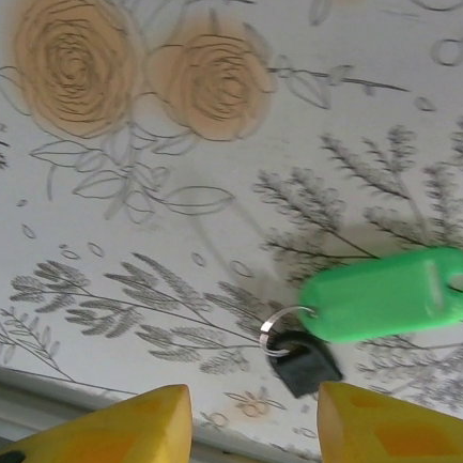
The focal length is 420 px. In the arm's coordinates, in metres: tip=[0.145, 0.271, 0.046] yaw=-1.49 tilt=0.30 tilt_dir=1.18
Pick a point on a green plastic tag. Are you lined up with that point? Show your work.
Green plastic tag: at (397, 294)
Where the gripper would land: (281, 337)
Gap right in the image ≈ 0.030 m
Gap up in the image ≈ 0.017 m
Image right, in the arm's axes = (cos(yaw), sin(yaw)) = (cos(-1.49), sin(-1.49)) = (0.081, -0.997)
Image up, in the arm's axes = (-sin(yaw), cos(yaw)) = (0.997, 0.081)
Move = gap right × image right + gap up × image up = 0.030 × (0.081, -0.997) + 0.017 × (0.997, 0.081) = (0.019, -0.029) m
Target = tip + move = (0.145, 0.271) + (0.019, -0.029) = (0.164, 0.242) m
Distance to move = √(0.019² + (-0.029)²) = 0.035 m
Lined up (within 0.02 m)? 0.035 ≥ 0.02, so no
